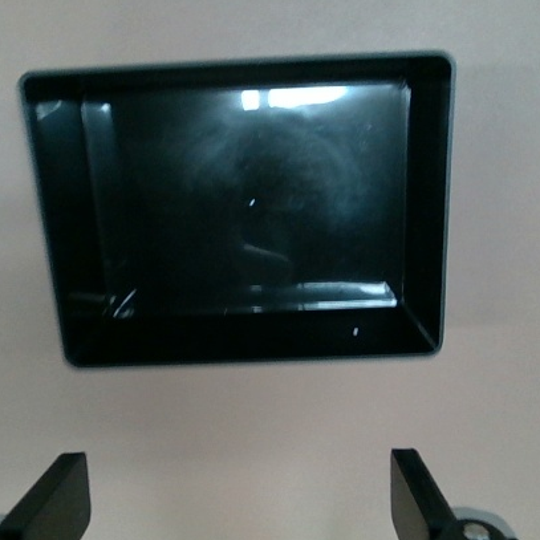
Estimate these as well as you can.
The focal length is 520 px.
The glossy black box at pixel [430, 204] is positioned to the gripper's right.
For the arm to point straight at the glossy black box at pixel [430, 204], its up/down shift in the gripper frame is 9 cm up.
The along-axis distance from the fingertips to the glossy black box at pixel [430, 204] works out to 28 cm.
